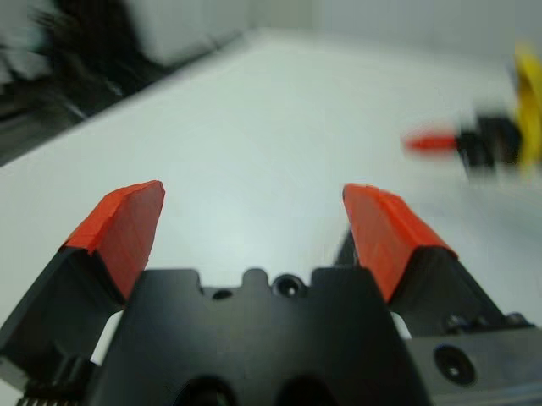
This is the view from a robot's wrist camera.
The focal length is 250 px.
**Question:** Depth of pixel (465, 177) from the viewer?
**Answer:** 36.7 centimeters

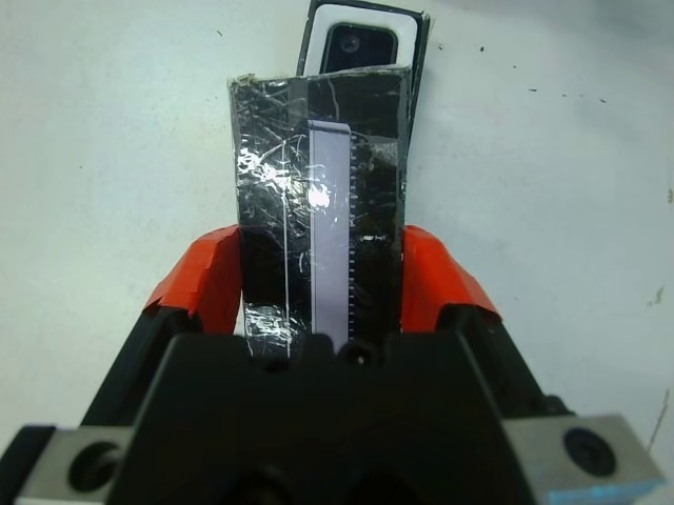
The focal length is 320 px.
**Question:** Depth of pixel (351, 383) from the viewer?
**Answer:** 5.2 centimeters

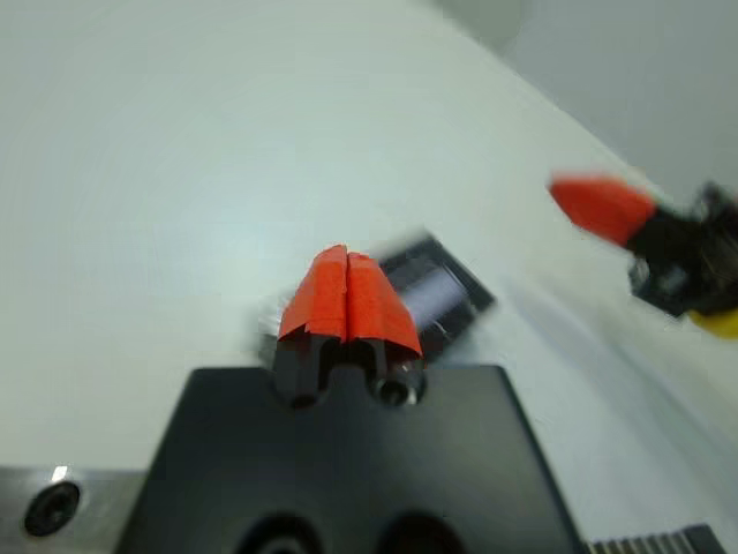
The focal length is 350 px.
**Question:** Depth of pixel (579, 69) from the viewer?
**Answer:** 56.3 centimeters

